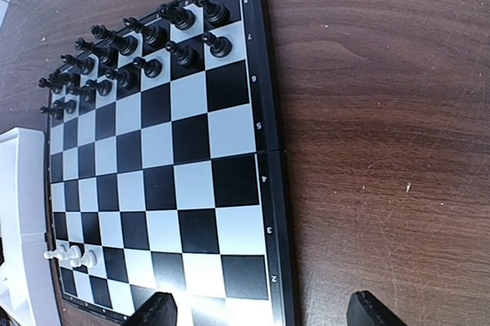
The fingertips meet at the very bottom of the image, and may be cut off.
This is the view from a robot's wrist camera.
<question>How far is the black chessmen at x=126, y=45 beyond where the jaws currently end, along the gripper axis? Reply in plain English.</question>
<answer>Close to 180 millimetres.</answer>
<question>How far is the board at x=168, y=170 beyond where the jaws currently end, along the gripper axis? Reply in plain English.</question>
<answer>Close to 121 millimetres.</answer>
<question>in gripper-cam coordinates, is the black chessmen at x=126, y=45 an up move or a down move? Reply in plain English.</question>
<answer>Shift up, then it points at the black chessmen at x=126, y=45.</answer>
<question>The black chessmen at x=126, y=45 - right of the hand or not?</question>
<answer>no</answer>
<question>Tell me the sideways distance I'd have to cover to line up with the board. Reply in plain English.</question>
<answer>Roughly 67 millimetres to the left for the board.</answer>
